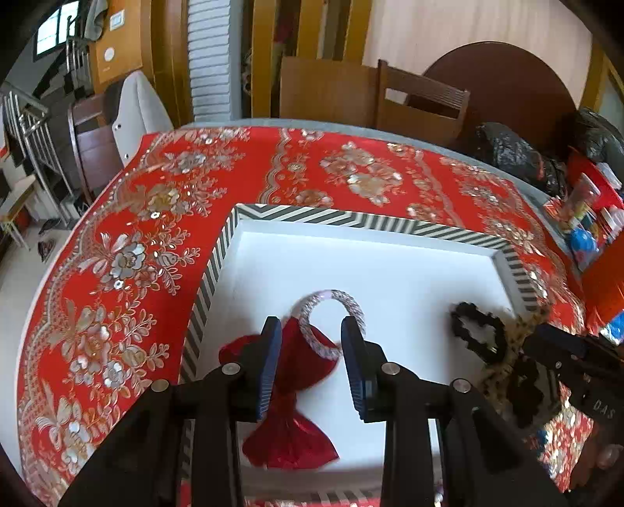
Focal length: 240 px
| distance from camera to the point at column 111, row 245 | 8 in |
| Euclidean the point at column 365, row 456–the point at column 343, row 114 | 38 in |
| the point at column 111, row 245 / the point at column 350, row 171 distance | 14 in |
